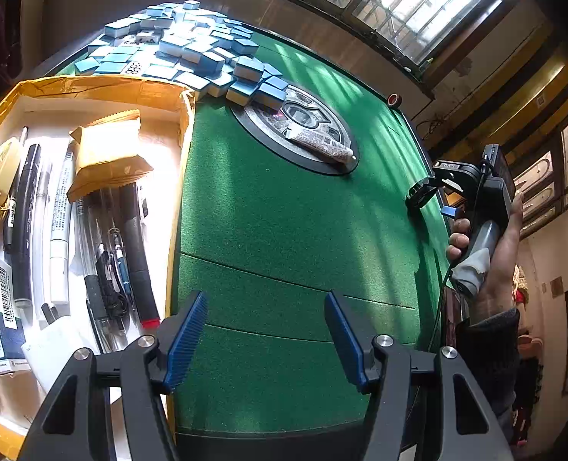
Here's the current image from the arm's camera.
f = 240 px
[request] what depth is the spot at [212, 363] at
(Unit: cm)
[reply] It's about 14.7 cm away.
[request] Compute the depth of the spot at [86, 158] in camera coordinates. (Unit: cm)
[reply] That's 10.9 cm.
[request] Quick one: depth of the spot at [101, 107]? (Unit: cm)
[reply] It's 16.3 cm away.
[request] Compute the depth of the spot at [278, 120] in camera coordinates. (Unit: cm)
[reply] 30.4 cm from the camera.
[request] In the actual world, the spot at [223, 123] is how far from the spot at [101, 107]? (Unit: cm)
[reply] Roughly 14.6 cm in a straight line.
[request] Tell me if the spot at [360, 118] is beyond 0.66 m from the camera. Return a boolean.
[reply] false
